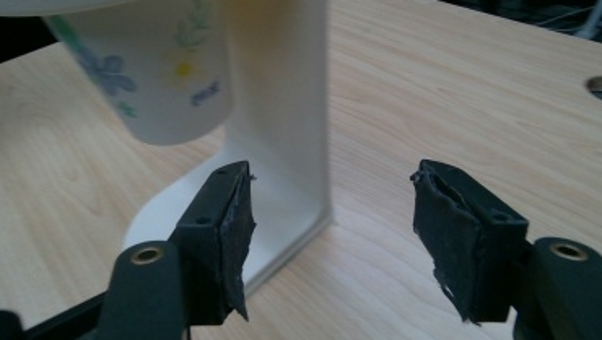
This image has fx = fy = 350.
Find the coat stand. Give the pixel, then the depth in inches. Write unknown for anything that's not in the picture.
unknown
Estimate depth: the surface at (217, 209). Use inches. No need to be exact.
3 in.
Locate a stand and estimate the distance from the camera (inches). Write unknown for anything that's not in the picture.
(285, 88), 7 in
